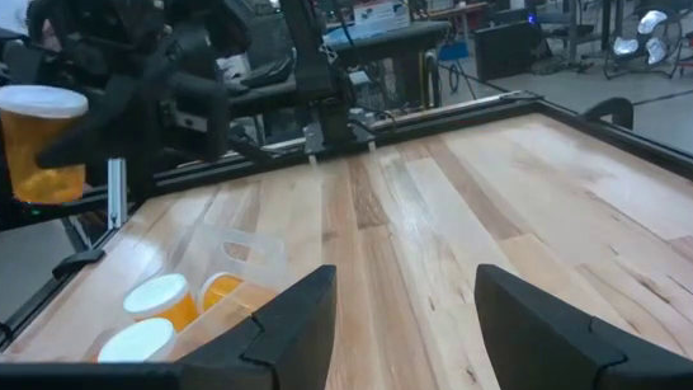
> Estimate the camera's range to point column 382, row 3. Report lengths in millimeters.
About 1273 mm.
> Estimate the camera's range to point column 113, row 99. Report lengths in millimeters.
About 284 mm.
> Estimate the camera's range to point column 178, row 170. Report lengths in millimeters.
About 801 mm.
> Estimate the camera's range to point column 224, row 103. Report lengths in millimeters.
About 308 mm.
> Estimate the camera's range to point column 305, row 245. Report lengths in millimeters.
About 477 mm.
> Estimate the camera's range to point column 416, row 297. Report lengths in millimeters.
About 351 mm.
